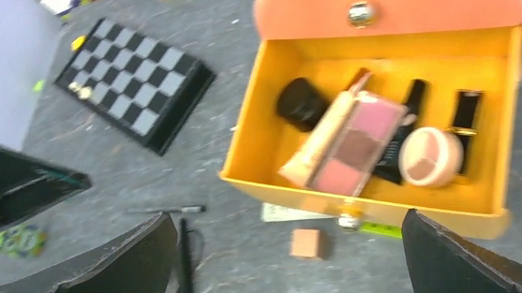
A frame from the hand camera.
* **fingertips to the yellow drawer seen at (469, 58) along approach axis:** 9.1 inches
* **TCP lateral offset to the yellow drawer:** right: 6.3 inches
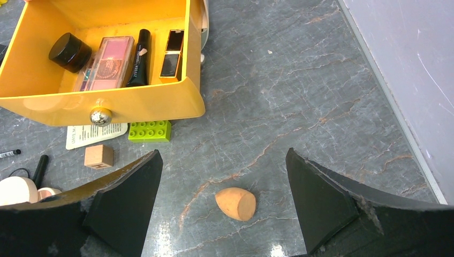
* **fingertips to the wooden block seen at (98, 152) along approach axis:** 4.5 inches
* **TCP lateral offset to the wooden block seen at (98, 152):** left: 7.7 inches
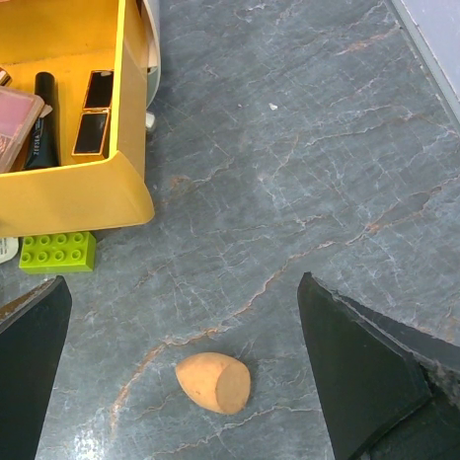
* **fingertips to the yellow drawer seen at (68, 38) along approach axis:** 10.3 inches
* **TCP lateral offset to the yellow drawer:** left: 3.7 inches
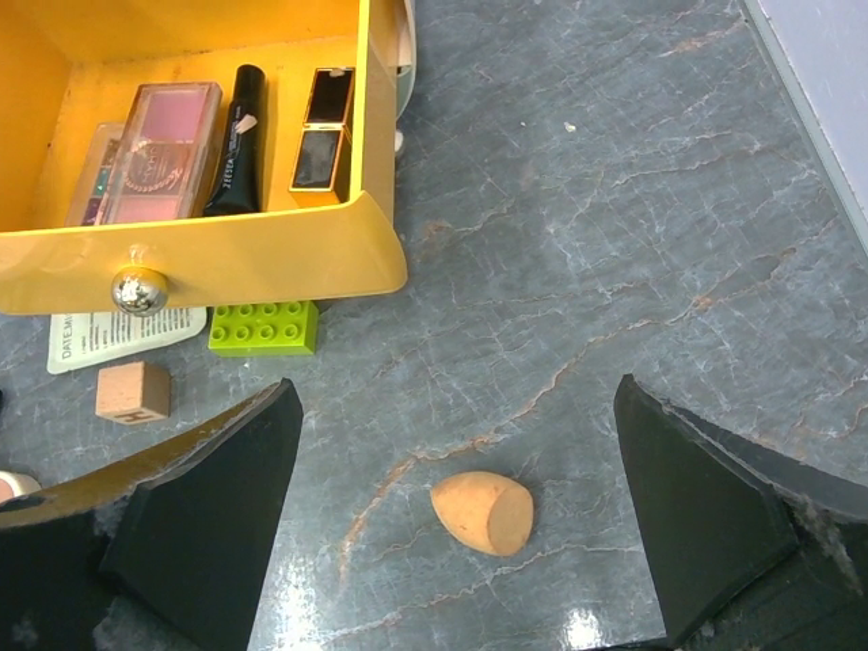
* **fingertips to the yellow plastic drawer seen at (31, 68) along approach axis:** 9.2 inches
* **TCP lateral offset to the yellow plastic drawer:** left: 9.3 inches
